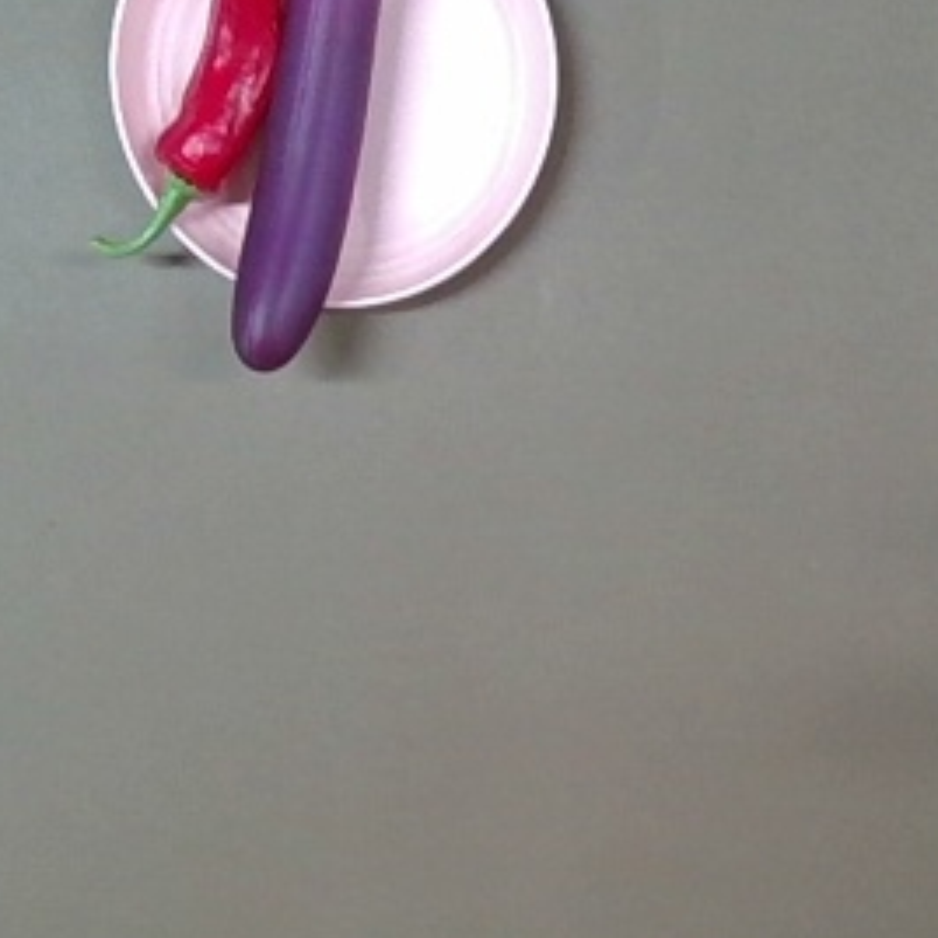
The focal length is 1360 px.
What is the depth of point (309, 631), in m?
0.660
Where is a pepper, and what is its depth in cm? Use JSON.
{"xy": [232, 89], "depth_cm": 57.5}
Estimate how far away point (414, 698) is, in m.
0.663
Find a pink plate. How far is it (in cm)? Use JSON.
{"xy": [463, 47], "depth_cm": 60.4}
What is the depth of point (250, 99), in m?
0.576
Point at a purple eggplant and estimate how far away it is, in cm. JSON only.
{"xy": [302, 204], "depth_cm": 56.8}
